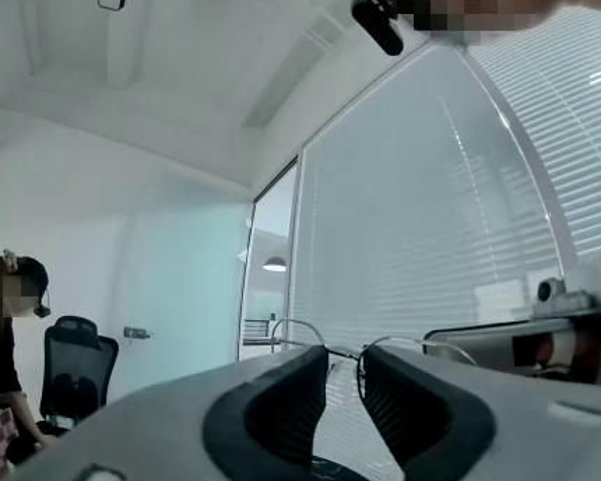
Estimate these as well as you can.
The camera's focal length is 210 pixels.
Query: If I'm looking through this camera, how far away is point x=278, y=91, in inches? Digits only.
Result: 88.5
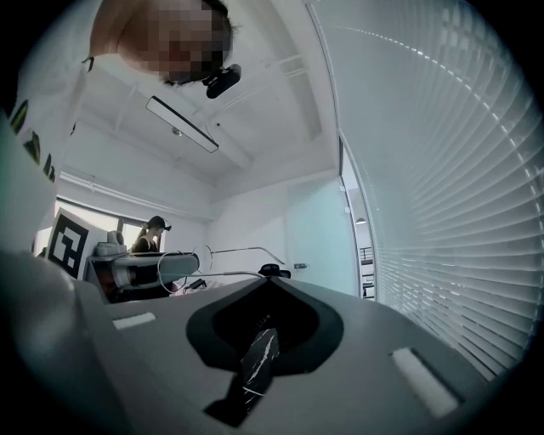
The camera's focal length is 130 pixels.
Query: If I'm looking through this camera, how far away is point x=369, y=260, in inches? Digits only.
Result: 60.4
